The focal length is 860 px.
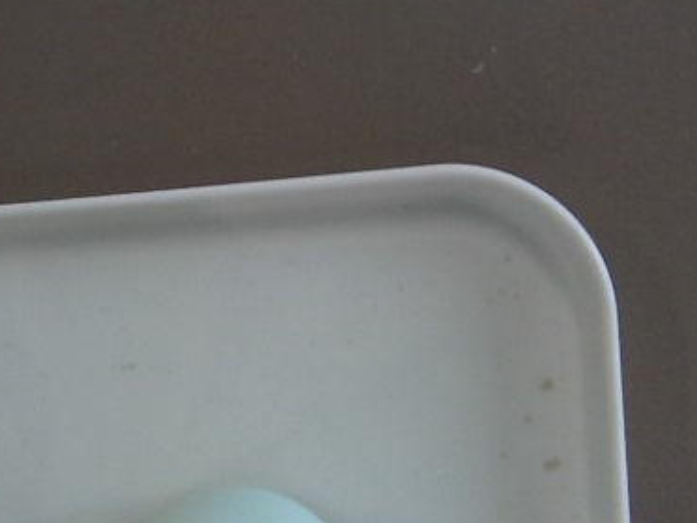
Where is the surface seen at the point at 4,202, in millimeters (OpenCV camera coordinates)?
(-86, -15, 211)

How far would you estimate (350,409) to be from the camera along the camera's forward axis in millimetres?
206

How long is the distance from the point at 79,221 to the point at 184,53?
48mm

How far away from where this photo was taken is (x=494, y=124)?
19.9 cm

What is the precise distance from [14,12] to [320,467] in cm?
13.5

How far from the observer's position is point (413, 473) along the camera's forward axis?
8.12 inches

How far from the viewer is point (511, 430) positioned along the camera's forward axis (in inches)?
8.01

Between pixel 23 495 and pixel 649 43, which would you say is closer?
pixel 649 43

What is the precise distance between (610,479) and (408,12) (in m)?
0.11

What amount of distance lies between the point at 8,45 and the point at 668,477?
0.611 feet

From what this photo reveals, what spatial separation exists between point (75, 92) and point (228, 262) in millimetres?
57

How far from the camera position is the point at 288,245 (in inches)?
8.05

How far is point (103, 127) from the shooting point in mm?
207

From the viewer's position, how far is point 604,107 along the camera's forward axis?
19.6 cm

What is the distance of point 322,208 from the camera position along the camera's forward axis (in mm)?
202

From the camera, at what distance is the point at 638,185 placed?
0.20 m

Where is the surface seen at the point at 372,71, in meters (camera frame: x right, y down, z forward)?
(0.006, -0.044, 0.200)

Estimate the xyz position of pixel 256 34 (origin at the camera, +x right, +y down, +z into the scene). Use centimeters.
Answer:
(-2.2, -5.4, 20.2)

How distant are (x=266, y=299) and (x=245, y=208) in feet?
0.07
